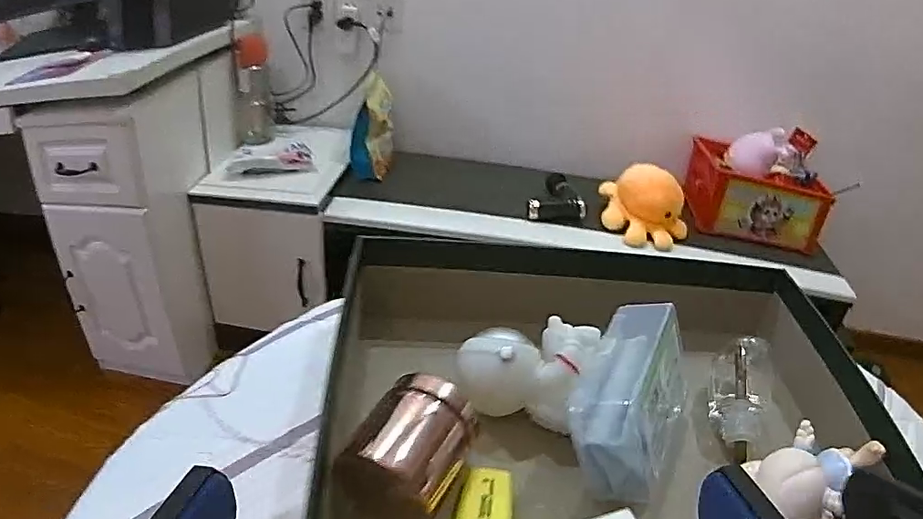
| the copper cup seen at [401, 463] measured width | 5 centimetres |
| camera range to the copper cup seen at [401, 463] | 20 centimetres |
